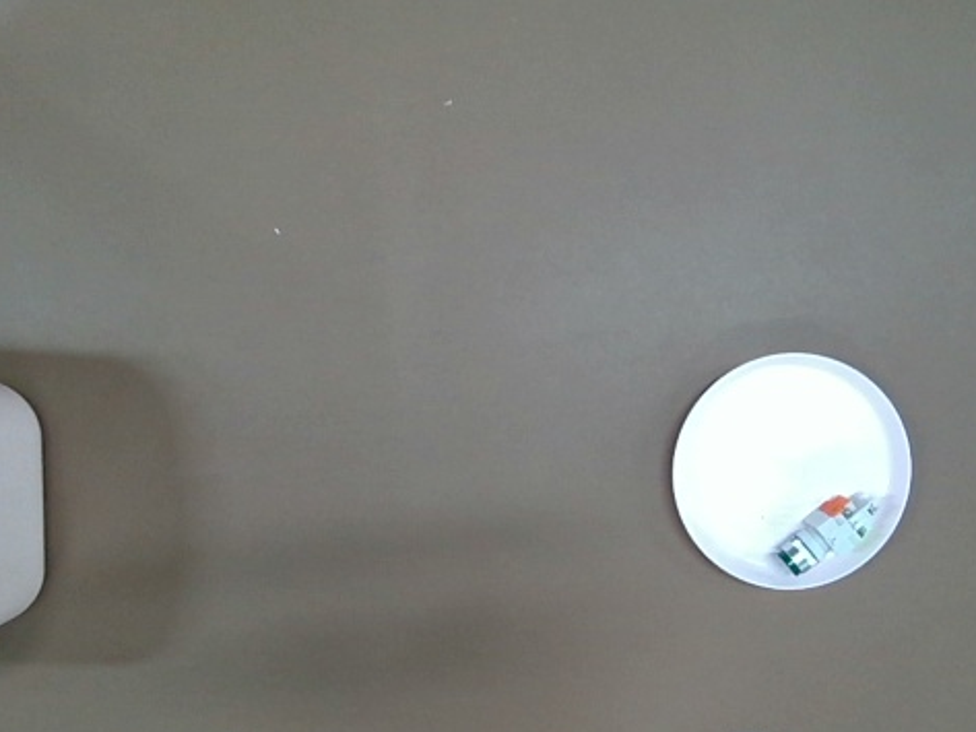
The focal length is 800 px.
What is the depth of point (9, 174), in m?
0.630
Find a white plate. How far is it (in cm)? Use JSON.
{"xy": [793, 429], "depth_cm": 62.9}
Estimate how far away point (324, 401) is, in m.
0.641
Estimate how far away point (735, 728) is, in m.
0.657
